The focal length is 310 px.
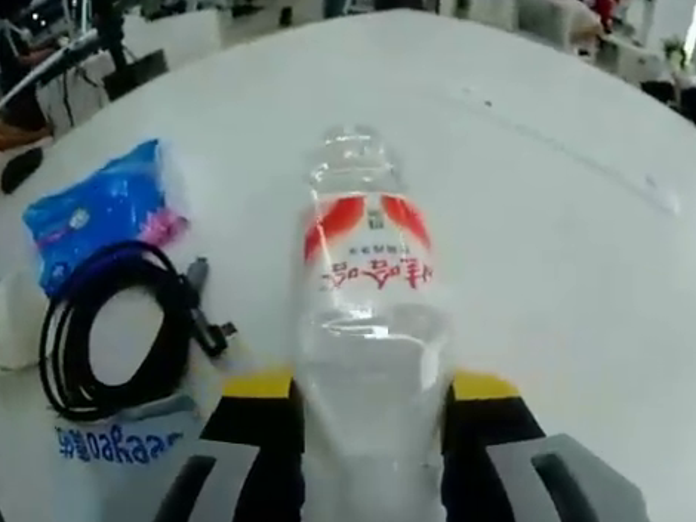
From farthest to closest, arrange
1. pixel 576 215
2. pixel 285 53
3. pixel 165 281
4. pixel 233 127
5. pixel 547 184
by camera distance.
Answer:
pixel 285 53
pixel 233 127
pixel 547 184
pixel 576 215
pixel 165 281

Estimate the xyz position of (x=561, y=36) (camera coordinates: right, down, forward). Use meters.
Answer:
(1.229, -1.287, 1.146)

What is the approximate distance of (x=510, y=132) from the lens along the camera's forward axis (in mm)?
239

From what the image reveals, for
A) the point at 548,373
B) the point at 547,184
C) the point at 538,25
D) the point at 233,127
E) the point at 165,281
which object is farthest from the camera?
the point at 538,25

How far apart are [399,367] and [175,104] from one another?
0.398 m

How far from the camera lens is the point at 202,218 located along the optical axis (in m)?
0.187

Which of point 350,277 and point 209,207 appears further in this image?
point 209,207

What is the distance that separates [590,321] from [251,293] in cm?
17.7

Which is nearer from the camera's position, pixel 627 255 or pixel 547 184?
pixel 627 255

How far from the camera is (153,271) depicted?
0.485ft

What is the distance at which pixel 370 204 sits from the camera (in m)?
0.113

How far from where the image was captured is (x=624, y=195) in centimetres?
18.5

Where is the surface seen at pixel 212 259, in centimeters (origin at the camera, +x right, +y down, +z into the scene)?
(-7.7, 0.0, 16.6)

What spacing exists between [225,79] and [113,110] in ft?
0.684

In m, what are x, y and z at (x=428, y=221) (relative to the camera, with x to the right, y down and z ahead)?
(0.046, -0.023, 0.176)

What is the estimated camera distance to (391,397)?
3.36 inches

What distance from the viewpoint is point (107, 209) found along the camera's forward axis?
0.170m

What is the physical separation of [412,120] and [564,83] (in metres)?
0.337

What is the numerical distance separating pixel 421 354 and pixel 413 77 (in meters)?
0.340

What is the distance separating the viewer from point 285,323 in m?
0.141

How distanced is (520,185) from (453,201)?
0.058 metres

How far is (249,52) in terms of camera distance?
0.437 meters
